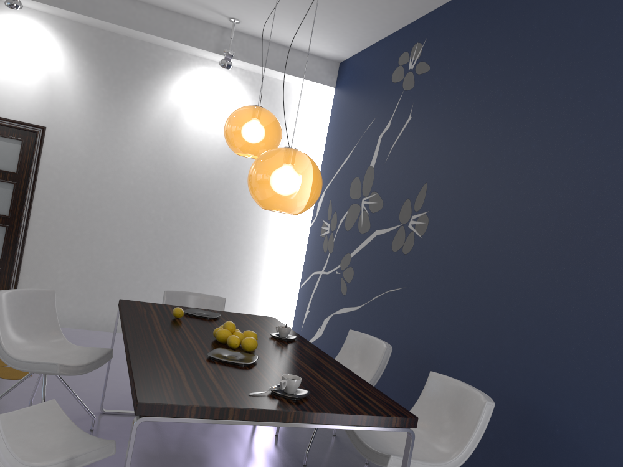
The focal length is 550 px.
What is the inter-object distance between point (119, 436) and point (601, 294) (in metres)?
2.88

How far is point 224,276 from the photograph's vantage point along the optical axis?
6495mm

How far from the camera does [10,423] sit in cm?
226

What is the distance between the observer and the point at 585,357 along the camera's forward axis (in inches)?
107

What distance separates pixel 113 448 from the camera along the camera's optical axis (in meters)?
2.15

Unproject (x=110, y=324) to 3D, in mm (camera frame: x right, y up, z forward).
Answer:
(-2208, -1003, 6077)

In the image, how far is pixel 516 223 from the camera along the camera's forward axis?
332 centimetres

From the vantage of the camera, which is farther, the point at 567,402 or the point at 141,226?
the point at 141,226

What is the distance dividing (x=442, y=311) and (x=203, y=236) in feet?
11.0

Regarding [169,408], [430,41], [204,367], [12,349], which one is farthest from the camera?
[430,41]

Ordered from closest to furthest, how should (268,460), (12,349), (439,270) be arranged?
(12,349)
(268,460)
(439,270)

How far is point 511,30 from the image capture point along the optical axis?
367 cm

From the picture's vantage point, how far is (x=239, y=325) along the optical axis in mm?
3601

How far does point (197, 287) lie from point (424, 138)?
3266mm

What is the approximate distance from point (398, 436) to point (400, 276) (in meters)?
1.69

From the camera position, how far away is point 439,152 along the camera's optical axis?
13.9 ft

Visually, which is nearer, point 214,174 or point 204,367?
point 204,367

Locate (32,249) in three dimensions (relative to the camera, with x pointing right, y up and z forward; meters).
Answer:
(-2.91, -0.17, 5.76)

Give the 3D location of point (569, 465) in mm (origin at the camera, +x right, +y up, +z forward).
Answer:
(1259, -1134, 2693)

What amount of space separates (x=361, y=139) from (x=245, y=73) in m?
1.78

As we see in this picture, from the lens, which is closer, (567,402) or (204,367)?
(204,367)

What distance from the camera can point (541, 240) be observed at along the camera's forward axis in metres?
3.11

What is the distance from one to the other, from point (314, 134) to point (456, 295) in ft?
11.8
